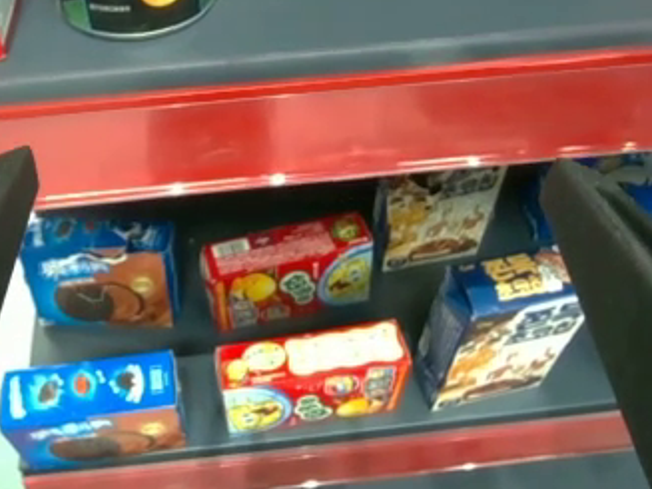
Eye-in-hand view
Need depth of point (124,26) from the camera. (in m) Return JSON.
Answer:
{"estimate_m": 0.238}
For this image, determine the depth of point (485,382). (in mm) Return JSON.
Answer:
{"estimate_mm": 583}
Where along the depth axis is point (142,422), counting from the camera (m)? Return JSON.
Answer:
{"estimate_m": 0.500}
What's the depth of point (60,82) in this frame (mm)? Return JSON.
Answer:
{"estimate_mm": 229}
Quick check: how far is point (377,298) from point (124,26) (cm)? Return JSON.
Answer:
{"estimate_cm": 45.8}
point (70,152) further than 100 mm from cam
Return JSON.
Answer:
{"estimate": true}
